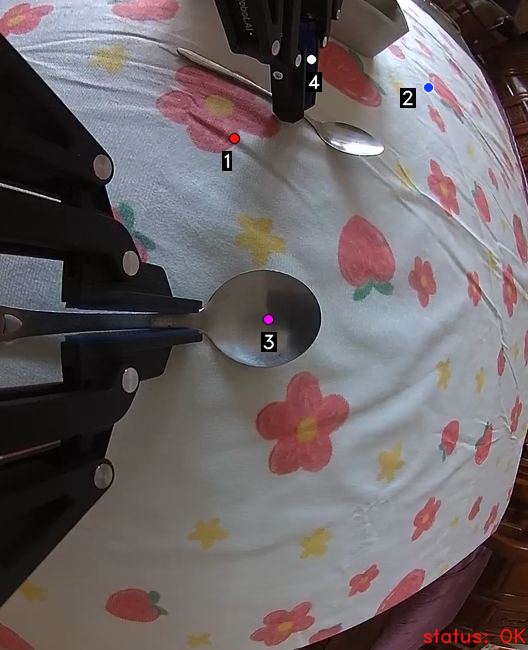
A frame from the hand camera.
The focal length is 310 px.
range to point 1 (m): 0.141
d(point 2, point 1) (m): 0.311
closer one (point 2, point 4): point 4
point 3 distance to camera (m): 0.132
